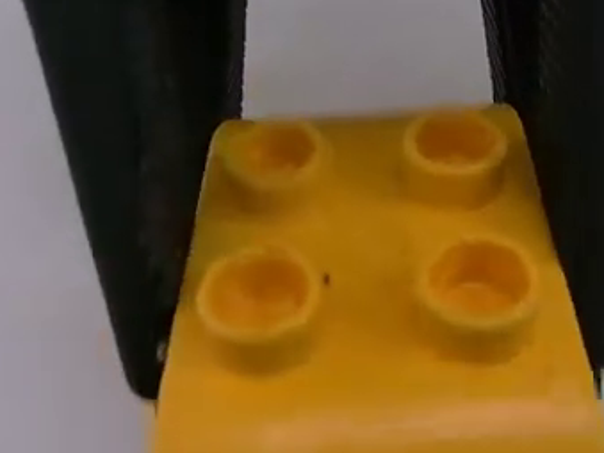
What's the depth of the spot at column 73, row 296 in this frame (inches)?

The depth is 5.6 inches.

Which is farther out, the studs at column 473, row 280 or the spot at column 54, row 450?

The spot at column 54, row 450 sits farther back.

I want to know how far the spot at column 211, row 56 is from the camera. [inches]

The camera is 3.6 inches from the spot at column 211, row 56.

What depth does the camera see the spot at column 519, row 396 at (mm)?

Depth: 48 millimeters.

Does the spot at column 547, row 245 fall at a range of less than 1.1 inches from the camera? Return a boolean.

false

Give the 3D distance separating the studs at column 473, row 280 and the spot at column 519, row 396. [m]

Around 0.011 meters.

